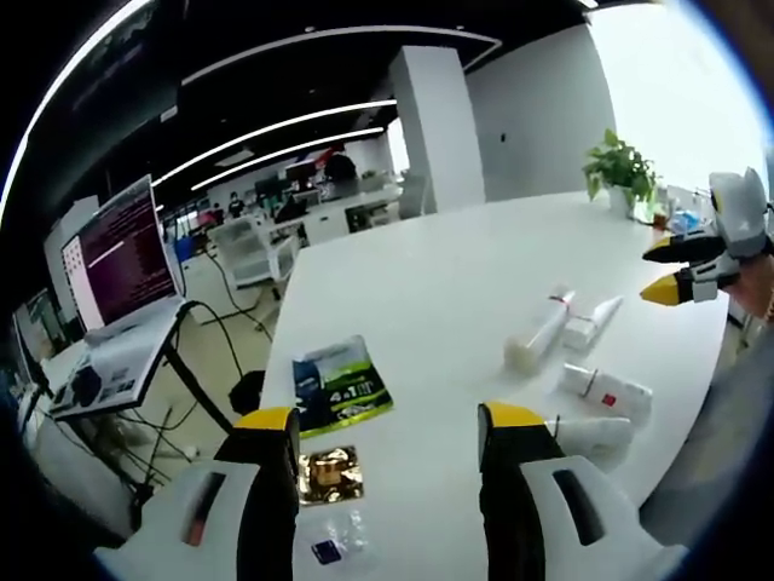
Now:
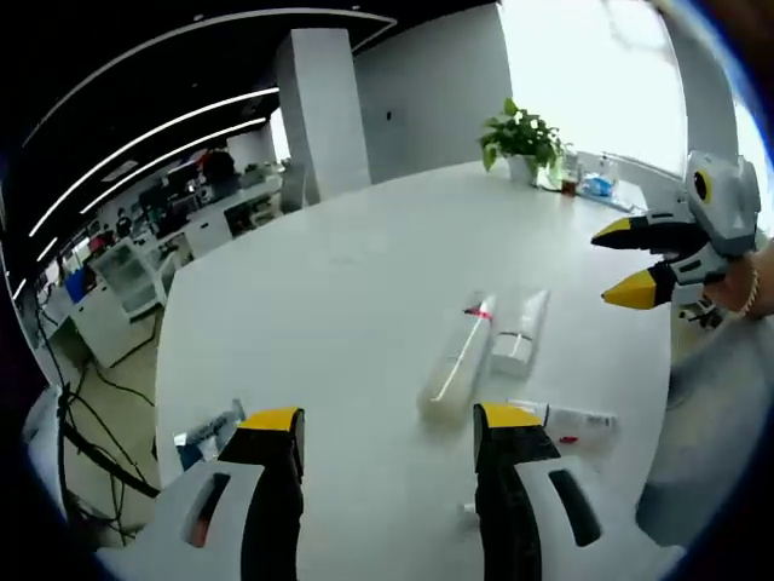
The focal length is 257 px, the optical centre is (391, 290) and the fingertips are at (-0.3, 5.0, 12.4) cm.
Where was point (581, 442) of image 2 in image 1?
[619, 403]
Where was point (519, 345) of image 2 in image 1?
[586, 324]
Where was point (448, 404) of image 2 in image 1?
[528, 354]
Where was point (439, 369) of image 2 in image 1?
[526, 328]
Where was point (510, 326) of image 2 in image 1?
[584, 314]
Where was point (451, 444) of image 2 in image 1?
[524, 383]
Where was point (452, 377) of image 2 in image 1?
[538, 335]
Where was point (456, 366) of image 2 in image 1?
[541, 329]
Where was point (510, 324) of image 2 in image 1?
[584, 313]
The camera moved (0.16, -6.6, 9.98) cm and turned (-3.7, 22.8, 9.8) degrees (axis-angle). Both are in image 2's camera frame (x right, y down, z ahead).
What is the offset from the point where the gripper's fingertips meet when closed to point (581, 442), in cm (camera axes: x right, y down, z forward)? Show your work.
Same point in image 1: (619, 403)
Lens distortion: too large to triangulate
Estimated depth ~ 14.7 cm
Right of the camera ~ 16.5 cm
Down from the camera ~ 13.2 cm
Offset = (right, down, depth) - fingertips = (16.5, 13.2, 14.7) - (-0.3, 5.0, 12.4) = (16.8, 8.2, 2.3) cm
Between the fingers? no
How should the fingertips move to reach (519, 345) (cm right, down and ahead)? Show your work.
Same point in image 1: (586, 324)
Lens distortion: too large to triangulate
Estimated depth ~ 23.4 cm
Right of the camera ~ 13.0 cm
Down from the camera ~ 5.6 cm
Offset = (right, down, depth) - fingertips = (13.0, 5.6, 23.4) - (-0.3, 5.0, 12.4) = (13.3, 0.6, 11.0) cm
Between the fingers? no
